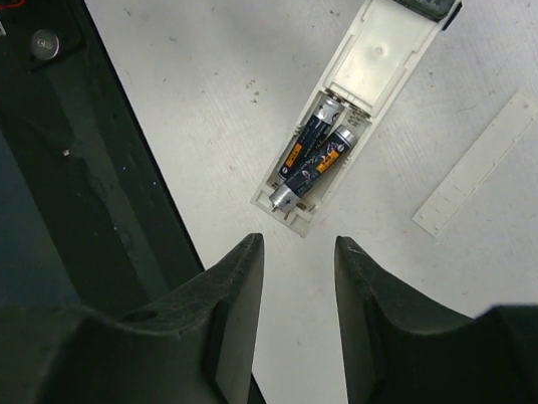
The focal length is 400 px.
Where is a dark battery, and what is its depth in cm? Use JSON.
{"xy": [328, 111], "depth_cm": 15.5}
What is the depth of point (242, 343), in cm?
11.0
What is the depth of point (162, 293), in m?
0.40
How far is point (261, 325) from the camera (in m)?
0.39
